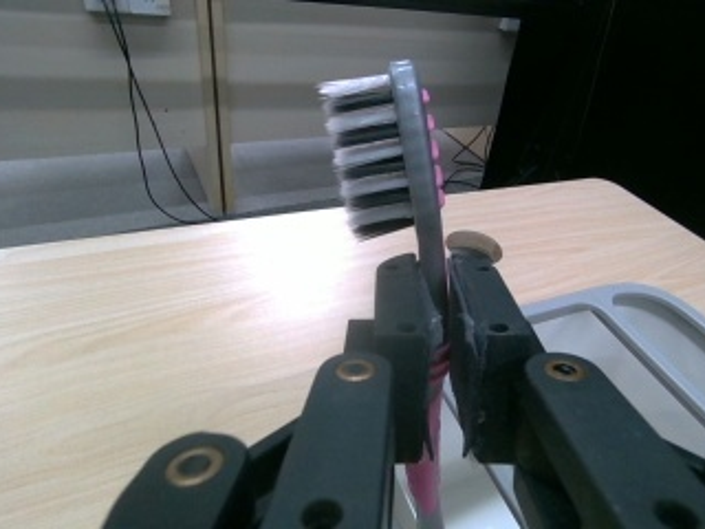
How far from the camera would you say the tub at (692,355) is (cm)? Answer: 17.5 cm
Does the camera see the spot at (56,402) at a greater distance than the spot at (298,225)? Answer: no
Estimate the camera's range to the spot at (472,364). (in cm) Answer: 7.9 cm
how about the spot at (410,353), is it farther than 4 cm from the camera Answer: yes
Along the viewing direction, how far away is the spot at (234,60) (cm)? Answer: 131.7 cm
